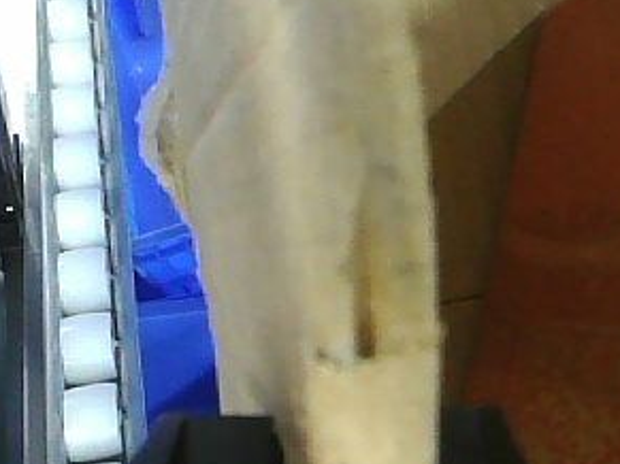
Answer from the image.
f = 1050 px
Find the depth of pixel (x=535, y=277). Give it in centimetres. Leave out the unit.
27.8
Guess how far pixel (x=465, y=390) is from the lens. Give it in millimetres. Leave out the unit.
294
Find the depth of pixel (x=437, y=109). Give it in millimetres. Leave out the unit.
289
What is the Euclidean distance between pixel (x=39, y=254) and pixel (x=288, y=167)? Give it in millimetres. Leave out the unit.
394
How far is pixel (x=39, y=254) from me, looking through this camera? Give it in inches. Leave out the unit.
18.3
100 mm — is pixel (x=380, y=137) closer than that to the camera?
Yes.
